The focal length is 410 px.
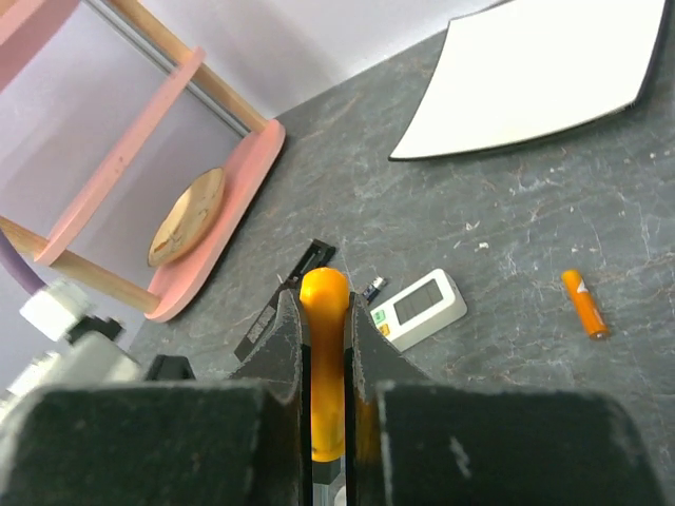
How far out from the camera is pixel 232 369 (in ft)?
1.46

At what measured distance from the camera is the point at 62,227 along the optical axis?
51.0 cm

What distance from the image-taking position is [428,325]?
11.34 inches

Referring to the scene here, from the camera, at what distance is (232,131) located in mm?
927

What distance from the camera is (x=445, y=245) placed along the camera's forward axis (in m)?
0.33

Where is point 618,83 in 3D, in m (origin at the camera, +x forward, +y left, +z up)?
(0.278, -0.193, 0.116)

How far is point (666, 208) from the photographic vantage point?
0.772 feet

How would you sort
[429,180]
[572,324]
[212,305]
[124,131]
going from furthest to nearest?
[124,131] > [212,305] > [429,180] > [572,324]

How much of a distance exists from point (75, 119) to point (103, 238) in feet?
0.71

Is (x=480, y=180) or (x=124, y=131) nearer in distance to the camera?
(x=480, y=180)

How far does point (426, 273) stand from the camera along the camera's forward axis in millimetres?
331

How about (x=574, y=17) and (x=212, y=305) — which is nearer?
(x=574, y=17)

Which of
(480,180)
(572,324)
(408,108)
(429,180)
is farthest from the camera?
(408,108)

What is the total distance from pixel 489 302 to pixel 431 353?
5.4 centimetres

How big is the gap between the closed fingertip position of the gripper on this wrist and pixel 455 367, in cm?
15.6

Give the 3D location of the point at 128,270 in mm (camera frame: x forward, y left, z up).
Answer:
(759, 384, -31)

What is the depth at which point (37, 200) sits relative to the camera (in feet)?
2.22

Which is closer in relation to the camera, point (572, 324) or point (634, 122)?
point (572, 324)

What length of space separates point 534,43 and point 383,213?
0.675ft

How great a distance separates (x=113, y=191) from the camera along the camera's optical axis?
75.5 cm

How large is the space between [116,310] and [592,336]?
0.74m

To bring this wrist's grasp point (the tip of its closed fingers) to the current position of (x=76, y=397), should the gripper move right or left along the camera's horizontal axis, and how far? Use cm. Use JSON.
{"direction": "left", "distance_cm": 1.9}

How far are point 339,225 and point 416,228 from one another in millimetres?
111

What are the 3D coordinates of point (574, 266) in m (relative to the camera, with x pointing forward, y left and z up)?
(0.253, -0.148, -0.008)

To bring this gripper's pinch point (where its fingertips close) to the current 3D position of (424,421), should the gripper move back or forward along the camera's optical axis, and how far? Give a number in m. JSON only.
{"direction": "back", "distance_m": 0.108}

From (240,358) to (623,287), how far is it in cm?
32.9

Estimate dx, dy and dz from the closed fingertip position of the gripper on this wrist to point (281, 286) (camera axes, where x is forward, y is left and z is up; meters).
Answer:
(0.293, 0.056, -0.017)
